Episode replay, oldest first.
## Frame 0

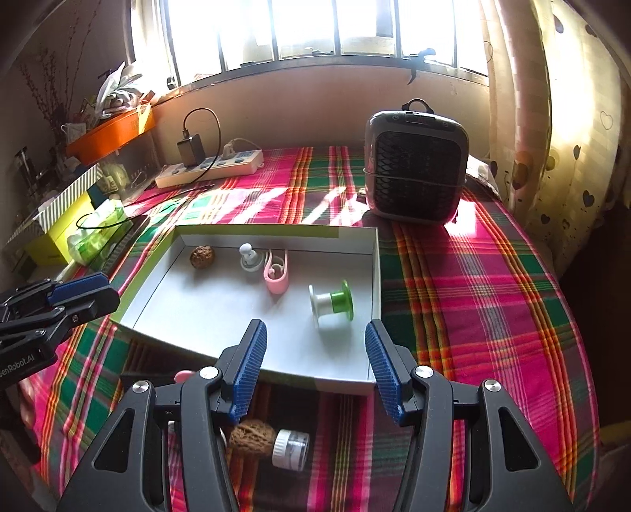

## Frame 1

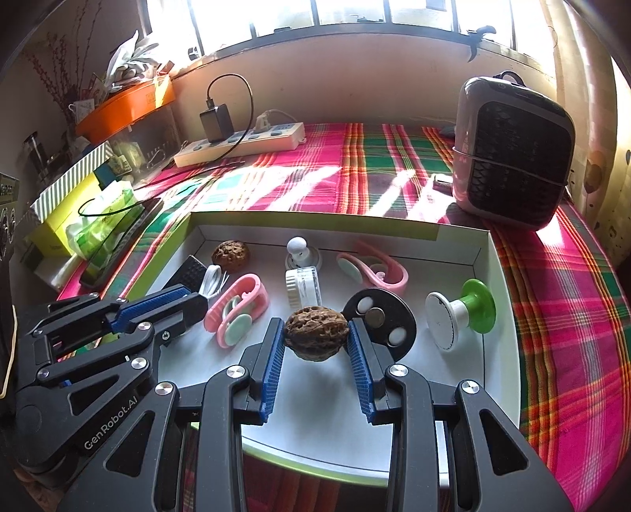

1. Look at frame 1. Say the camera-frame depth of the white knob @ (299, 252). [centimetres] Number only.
15.1
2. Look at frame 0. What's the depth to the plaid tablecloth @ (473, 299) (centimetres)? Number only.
19.9
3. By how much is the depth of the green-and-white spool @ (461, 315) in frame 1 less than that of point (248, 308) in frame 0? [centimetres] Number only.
11.0
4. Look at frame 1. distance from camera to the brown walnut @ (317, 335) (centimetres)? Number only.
10.5
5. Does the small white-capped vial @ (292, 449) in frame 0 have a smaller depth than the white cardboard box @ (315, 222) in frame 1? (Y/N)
Y
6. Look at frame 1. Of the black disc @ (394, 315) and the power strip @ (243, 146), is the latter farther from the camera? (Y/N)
Y
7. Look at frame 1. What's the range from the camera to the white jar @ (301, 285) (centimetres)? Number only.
13.8
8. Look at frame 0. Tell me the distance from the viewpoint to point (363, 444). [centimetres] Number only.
12.9
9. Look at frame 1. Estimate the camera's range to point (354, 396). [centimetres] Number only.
11.5
